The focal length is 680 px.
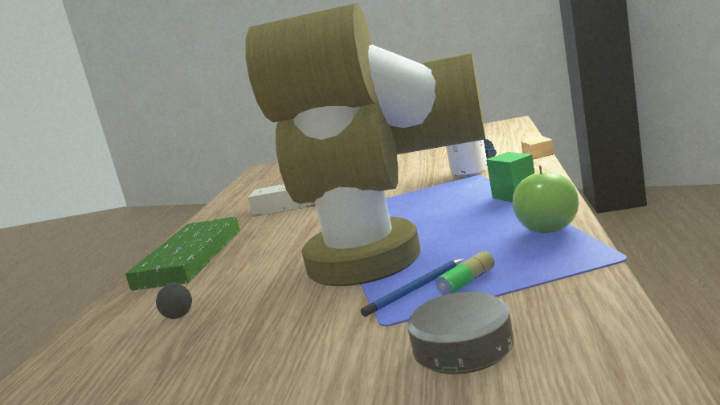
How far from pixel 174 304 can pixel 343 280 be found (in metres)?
0.190

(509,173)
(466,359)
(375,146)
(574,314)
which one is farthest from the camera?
(509,173)

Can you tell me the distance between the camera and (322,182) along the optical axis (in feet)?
2.431

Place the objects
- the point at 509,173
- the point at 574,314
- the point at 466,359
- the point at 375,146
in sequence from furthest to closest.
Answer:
the point at 509,173 > the point at 375,146 > the point at 574,314 > the point at 466,359

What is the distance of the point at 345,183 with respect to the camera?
0.742 metres

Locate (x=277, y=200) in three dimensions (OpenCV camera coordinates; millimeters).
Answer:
(-137, -3, 1127)

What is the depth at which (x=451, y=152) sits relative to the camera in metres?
1.085

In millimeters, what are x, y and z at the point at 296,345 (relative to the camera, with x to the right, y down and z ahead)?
(-60, 136, 643)

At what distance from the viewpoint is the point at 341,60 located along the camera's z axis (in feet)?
2.195

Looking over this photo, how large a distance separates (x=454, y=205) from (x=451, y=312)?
41.0cm

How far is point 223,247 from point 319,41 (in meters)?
0.433

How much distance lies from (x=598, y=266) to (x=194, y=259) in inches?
20.38

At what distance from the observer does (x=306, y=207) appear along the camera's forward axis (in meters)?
1.125

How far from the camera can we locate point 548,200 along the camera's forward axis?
2.440 feet

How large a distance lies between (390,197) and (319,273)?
1.088 feet

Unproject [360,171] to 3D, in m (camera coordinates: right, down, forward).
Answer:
(0.000, -0.033, 0.729)

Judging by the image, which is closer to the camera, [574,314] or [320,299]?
[574,314]

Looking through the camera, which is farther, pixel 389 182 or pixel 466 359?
pixel 389 182

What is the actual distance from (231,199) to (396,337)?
751 millimetres

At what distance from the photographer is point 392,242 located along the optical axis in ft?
2.480

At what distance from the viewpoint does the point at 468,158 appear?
3.524 ft

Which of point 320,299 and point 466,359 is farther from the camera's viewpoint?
point 320,299

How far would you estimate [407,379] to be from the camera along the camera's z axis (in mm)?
544
